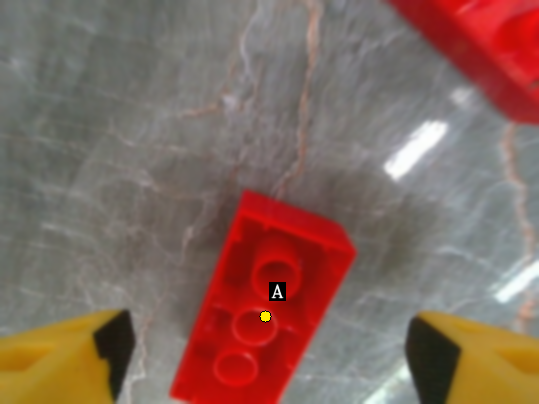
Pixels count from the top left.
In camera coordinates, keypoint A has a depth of ninety-three millimetres.
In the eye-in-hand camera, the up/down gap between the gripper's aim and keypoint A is three millimetres up.
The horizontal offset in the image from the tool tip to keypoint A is one millimetre to the left.
